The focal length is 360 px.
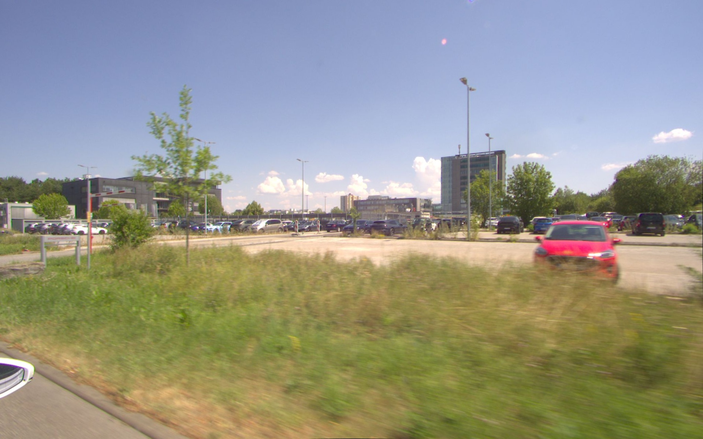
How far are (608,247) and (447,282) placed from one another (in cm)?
435

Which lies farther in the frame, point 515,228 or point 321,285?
point 515,228

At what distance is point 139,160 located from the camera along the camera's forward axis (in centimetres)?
820

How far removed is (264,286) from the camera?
6854mm

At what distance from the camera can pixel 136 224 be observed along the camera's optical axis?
16117mm

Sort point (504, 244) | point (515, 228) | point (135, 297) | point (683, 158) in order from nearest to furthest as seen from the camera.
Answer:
point (135, 297), point (504, 244), point (515, 228), point (683, 158)

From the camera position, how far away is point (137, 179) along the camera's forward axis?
9287 millimetres

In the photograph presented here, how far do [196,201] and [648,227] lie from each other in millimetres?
32799

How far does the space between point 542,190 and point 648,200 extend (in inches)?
459

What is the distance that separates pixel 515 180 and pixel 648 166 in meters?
15.4

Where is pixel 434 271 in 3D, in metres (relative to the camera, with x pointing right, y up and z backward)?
(1.77, -0.93, -7.72)

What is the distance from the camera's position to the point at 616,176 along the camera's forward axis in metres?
46.3

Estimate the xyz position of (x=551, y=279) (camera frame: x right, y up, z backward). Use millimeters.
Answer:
(3873, -991, -6956)

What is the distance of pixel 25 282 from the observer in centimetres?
853

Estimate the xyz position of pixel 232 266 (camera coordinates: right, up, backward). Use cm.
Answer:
(-324, -105, -973)

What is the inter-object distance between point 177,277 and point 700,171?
186 feet

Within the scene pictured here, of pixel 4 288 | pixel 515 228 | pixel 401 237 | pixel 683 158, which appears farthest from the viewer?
pixel 683 158

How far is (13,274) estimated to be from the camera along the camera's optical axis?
9783 millimetres

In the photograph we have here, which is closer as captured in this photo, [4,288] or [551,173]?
[4,288]

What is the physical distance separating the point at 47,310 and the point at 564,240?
10998mm

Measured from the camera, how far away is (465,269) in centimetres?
685

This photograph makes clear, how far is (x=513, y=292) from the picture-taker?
5648 mm

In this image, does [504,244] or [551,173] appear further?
[551,173]
